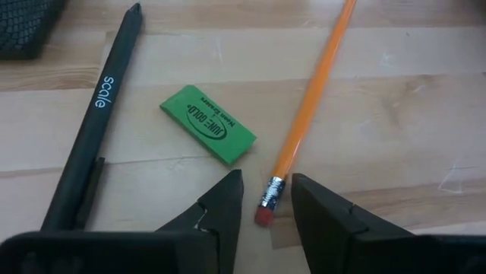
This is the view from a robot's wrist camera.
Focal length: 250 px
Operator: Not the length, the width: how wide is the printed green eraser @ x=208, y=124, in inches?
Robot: 0.7in
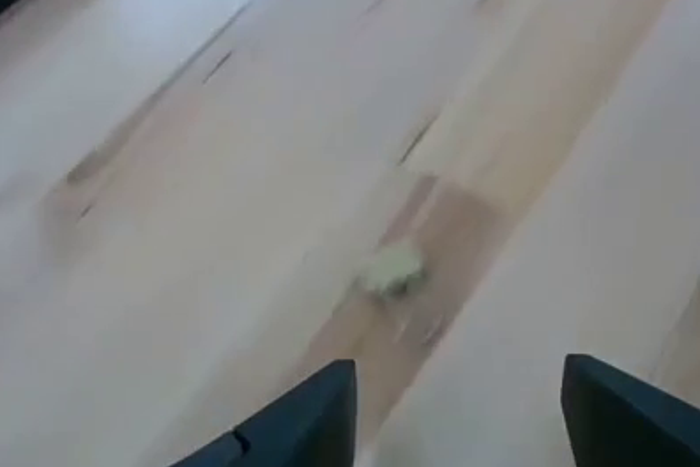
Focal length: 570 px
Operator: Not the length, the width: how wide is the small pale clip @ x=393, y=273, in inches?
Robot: 0.7in
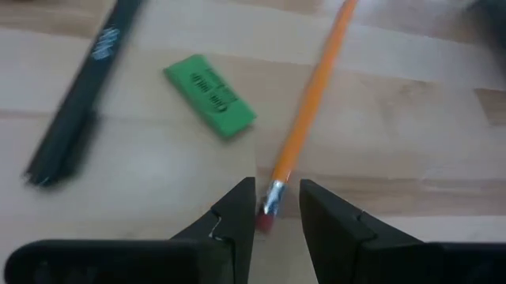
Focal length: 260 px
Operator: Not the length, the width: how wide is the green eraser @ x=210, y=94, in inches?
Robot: 0.8in
